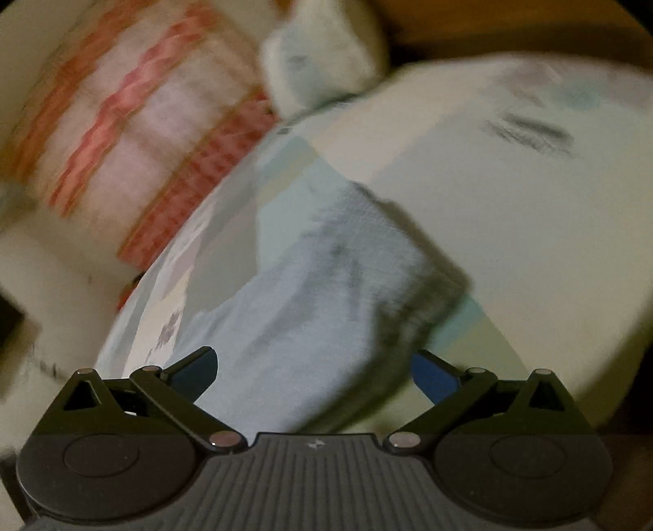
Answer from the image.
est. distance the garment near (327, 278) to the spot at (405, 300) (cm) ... 8
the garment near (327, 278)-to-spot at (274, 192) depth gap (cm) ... 35
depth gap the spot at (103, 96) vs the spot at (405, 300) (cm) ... 155
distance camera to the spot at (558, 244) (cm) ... 14
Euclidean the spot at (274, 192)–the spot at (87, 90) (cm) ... 259
